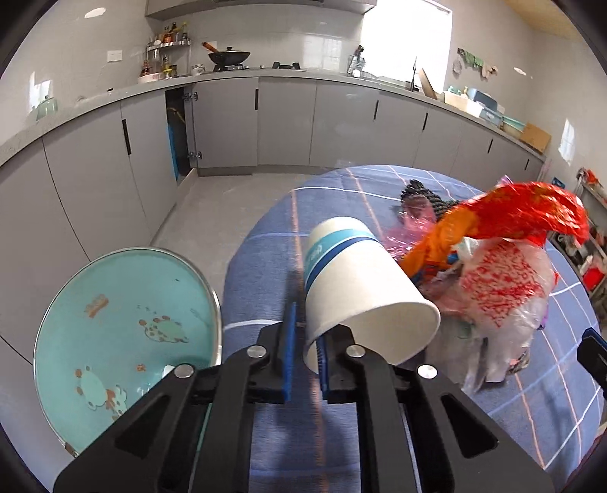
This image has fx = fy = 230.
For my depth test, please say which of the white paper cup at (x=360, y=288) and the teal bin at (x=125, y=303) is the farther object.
teal bin

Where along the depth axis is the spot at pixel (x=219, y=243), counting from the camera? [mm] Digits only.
1096

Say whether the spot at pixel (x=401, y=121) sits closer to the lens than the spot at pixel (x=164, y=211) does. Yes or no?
no

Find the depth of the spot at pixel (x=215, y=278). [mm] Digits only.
936

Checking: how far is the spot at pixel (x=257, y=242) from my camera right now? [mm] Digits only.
205

